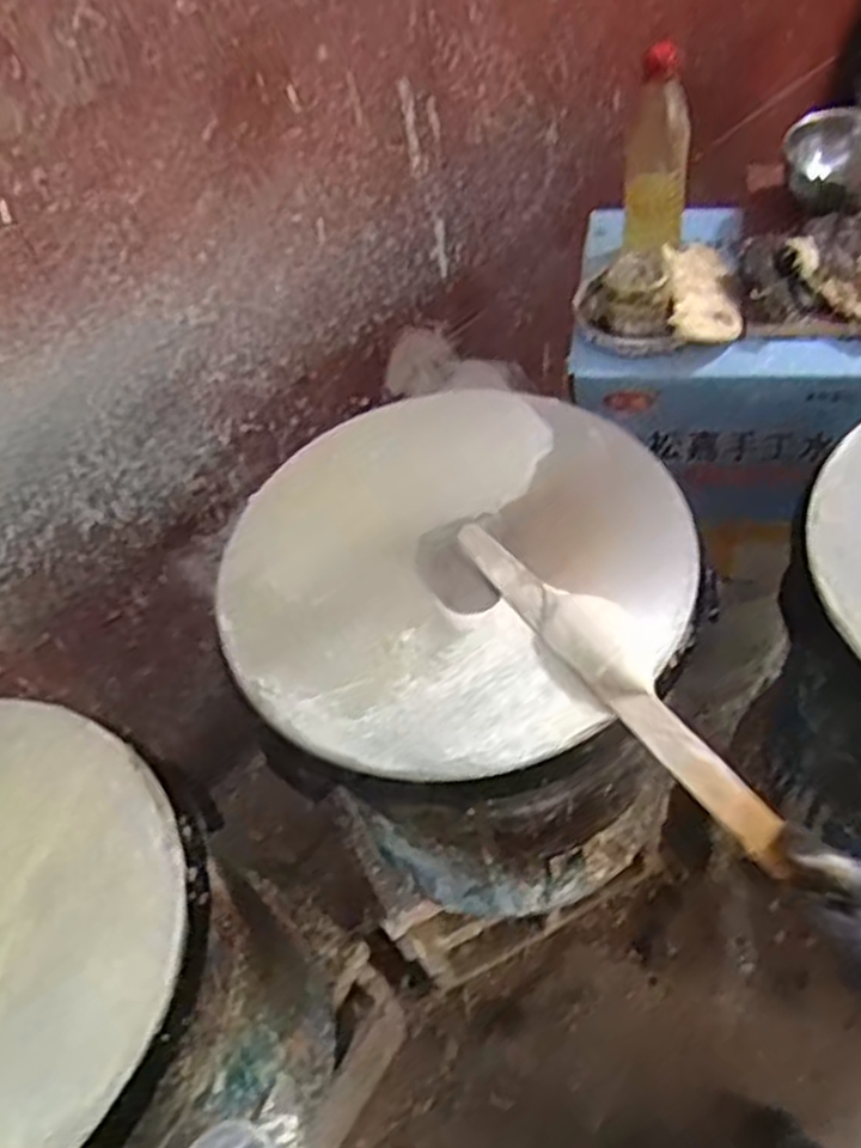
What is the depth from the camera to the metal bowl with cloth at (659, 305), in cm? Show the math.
Edge pixels: (574, 308), (736, 291)
Real size parallel to the image plane ~ 17.0 cm
Apparent size = sqrt((736 - 574)**2 + (308 - 291)**2) = 163 px
Focal length ~ 950 px
Depth = focal length * real size / apparent size = 950 * 17.0 / 163 = 99.1 cm
